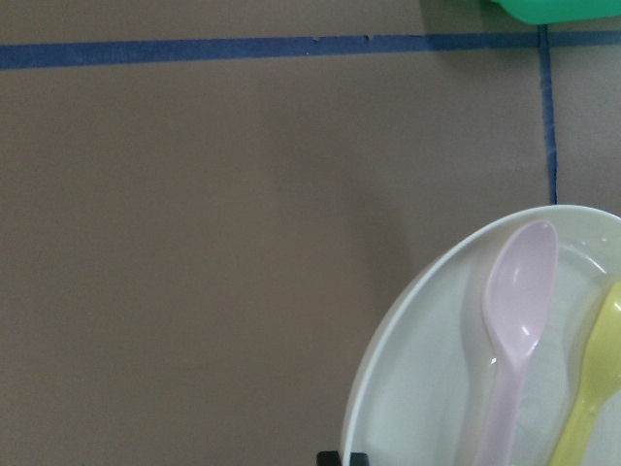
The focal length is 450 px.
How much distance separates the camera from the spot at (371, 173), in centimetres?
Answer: 26.4 cm
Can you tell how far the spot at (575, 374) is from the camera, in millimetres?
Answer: 203 mm
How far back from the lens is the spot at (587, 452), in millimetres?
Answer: 204 mm
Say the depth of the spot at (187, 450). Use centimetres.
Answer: 23.8 cm
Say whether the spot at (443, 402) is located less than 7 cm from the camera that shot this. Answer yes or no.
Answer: no
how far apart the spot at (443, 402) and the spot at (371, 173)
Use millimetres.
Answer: 134 mm
